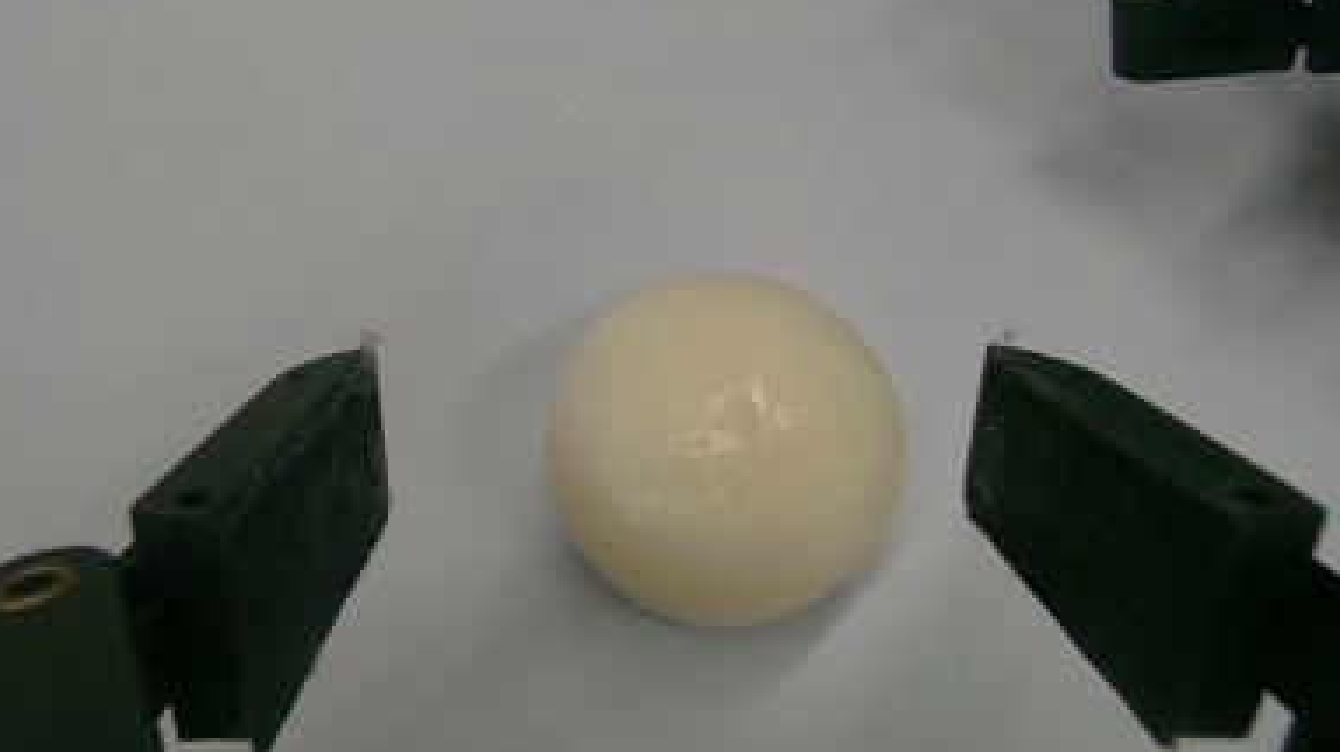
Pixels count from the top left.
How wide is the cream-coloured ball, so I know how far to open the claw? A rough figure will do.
I'd estimate 64 mm.

